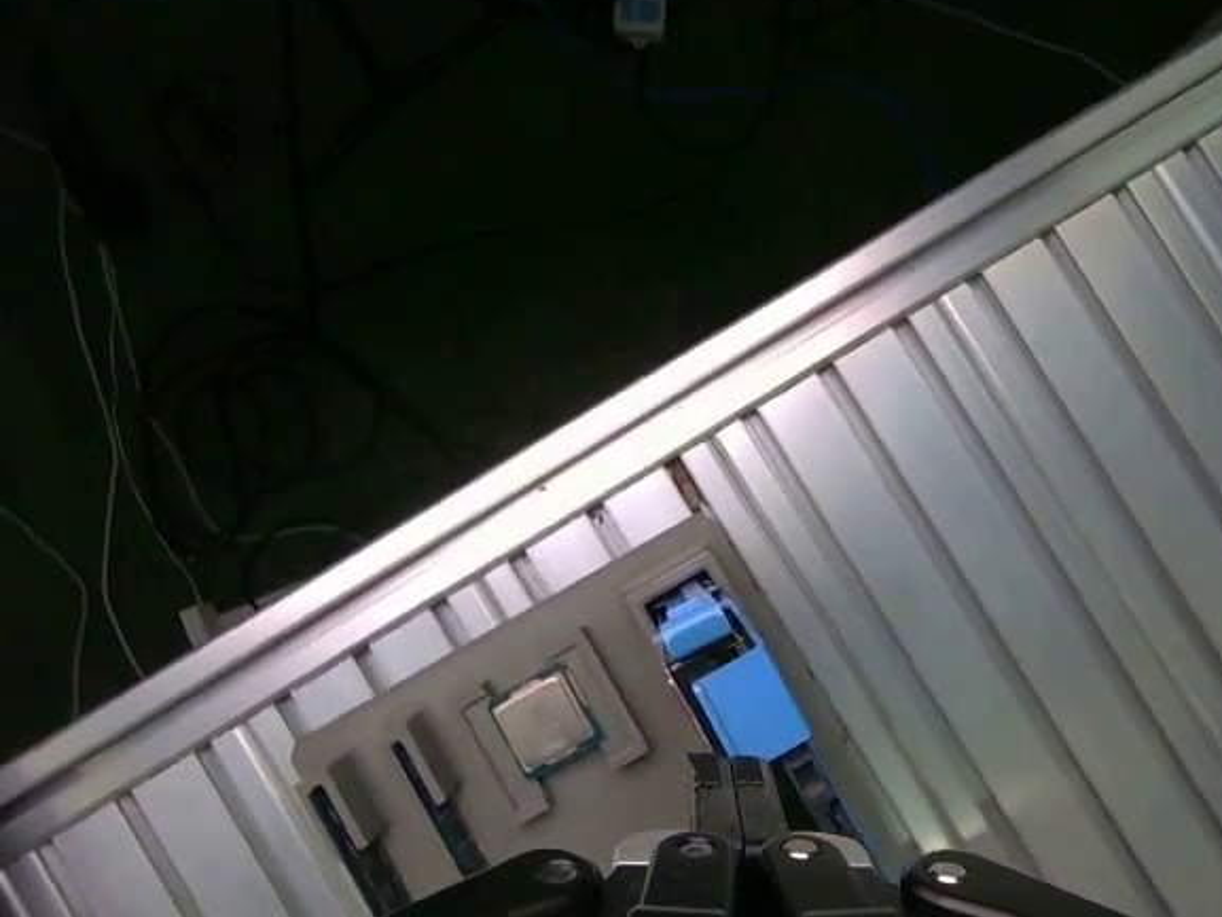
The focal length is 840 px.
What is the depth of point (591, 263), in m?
1.21
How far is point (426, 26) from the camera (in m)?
1.21
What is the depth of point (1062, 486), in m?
0.37
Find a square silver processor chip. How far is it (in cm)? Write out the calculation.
Location: (543, 718)
Edges: (523, 685), (565, 759)
Span in the image = sqrt((565 - 523)^2 + (759 - 685)^2) = 85 px
Actual span: about 3.5 cm
Depth = focal length * actual span / span in the image = 840 * 3.5 / 85 = 34.6 cm
